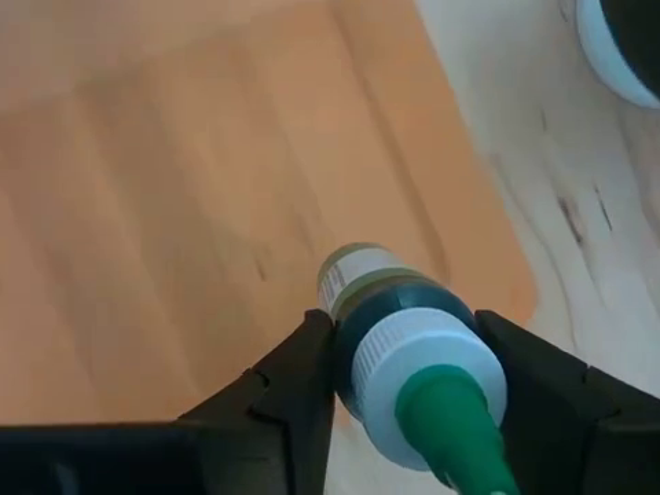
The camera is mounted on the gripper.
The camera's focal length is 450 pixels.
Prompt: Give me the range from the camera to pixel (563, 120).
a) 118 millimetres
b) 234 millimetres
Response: b

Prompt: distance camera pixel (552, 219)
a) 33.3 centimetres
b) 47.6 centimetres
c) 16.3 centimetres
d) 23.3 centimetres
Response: d

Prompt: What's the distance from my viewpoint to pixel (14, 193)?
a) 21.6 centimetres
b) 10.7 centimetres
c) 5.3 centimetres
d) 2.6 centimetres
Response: a

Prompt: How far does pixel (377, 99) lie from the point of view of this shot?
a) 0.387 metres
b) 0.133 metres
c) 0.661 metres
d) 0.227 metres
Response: d

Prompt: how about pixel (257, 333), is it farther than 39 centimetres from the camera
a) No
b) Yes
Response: a

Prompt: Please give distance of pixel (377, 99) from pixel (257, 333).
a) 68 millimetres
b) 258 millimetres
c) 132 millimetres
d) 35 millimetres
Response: c

